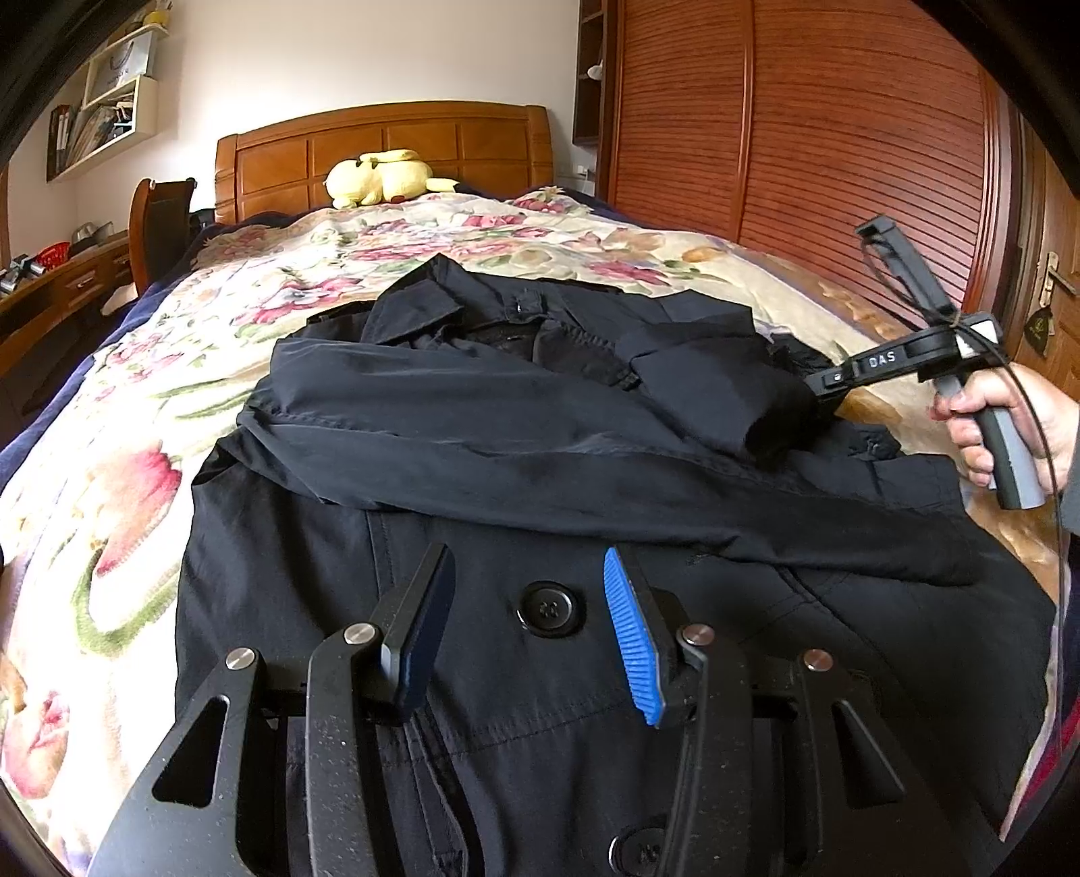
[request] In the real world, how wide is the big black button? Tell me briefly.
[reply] Somewhere near 1.0 in.
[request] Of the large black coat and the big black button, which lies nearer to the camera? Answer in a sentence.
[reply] The big black button is nearer.
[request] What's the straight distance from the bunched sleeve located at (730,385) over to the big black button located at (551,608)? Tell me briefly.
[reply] 6.5 in
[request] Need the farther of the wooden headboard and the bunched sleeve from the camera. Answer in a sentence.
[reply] The wooden headboard is farther.
